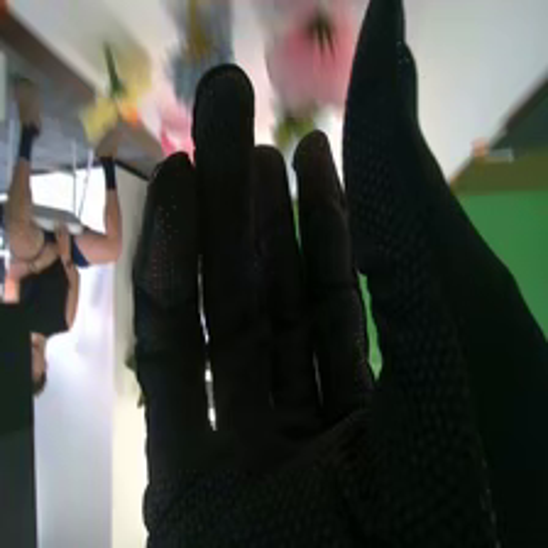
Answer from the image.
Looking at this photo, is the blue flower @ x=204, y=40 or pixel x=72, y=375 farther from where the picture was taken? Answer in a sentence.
Of the blue flower @ x=204, y=40 and pixel x=72, y=375, the camera is farther from pixel x=72, y=375.
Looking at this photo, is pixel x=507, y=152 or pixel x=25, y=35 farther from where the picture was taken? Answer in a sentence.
Of pixel x=507, y=152 and pixel x=25, y=35, the camera is farther from pixel x=507, y=152.
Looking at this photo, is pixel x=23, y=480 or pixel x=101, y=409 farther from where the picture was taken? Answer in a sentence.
Of pixel x=23, y=480 and pixel x=101, y=409, the camera is farther from pixel x=101, y=409.
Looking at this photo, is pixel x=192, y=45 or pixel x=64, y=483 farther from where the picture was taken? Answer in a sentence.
Of pixel x=192, y=45 and pixel x=64, y=483, the camera is farther from pixel x=64, y=483.
